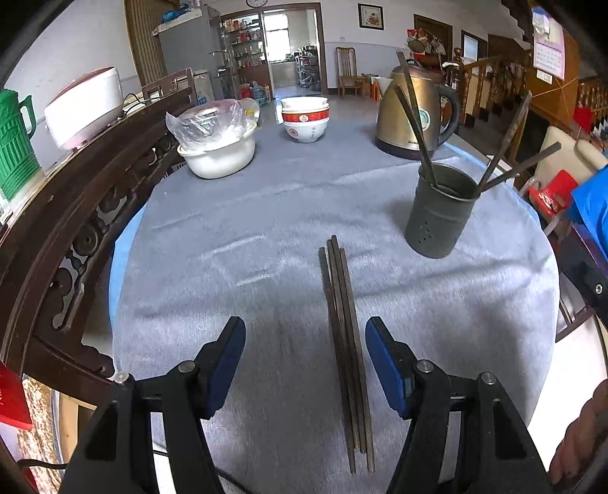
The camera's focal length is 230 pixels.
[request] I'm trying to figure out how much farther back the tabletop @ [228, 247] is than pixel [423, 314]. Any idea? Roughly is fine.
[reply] 9 centimeters
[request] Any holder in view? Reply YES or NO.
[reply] YES
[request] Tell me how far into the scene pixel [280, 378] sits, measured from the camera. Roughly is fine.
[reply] 20 centimeters
